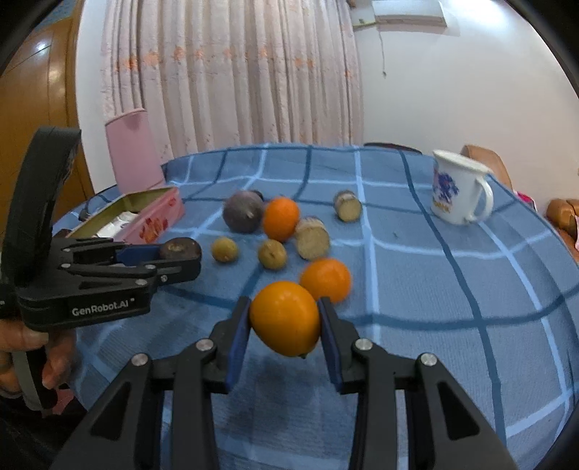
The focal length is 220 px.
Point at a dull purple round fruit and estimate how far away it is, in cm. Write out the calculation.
Location: (244, 208)
Endpoints: (241, 232), (245, 190)
Size in pixels = √((245 - 241)² + (232 - 190)²) = 42 px
Physical size ≈ 4.9 cm
Distance = focal length · physical size / size in pixels = 220 · 4.9 / 42 = 25.7 cm
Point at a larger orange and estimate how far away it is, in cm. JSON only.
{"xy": [282, 213], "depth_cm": 22.6}
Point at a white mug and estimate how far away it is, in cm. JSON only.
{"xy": [459, 183], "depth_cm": 22.5}
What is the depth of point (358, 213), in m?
0.268
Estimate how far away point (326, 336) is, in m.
0.088
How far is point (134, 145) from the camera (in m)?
0.406
